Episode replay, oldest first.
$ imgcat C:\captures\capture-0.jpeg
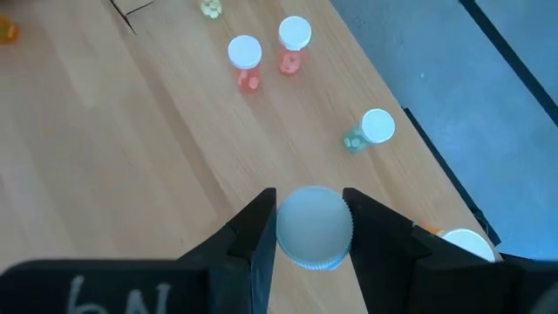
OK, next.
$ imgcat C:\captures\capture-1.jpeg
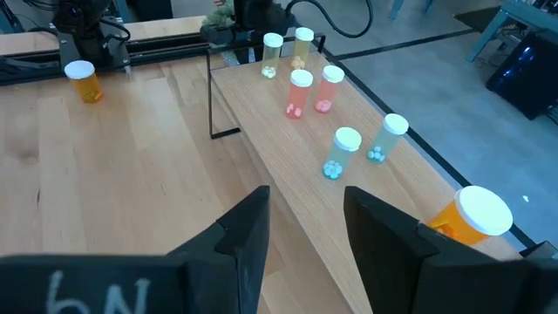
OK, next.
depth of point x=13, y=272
3.4 cm
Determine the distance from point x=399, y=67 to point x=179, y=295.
269.4 cm
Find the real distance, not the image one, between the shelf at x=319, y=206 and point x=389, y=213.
21.9 cm
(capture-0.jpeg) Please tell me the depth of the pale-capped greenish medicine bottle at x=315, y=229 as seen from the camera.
8.9 cm
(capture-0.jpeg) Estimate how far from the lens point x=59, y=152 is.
39.7 cm
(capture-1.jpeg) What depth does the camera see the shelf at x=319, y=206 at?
29.5 cm
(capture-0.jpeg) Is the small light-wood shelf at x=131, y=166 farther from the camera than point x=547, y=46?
no
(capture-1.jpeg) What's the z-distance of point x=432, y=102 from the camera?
212.9 cm
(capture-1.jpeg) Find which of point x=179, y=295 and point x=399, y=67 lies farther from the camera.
point x=399, y=67
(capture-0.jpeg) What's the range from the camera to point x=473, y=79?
135.9 cm
